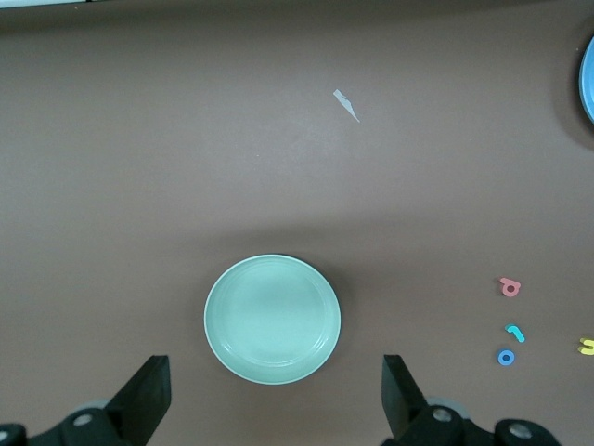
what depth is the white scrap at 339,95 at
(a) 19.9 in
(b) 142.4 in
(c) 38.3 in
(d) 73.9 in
a
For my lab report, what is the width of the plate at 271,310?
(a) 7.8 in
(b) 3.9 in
a
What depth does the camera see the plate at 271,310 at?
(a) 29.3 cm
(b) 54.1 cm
b
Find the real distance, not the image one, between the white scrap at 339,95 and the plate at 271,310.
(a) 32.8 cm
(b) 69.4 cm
a
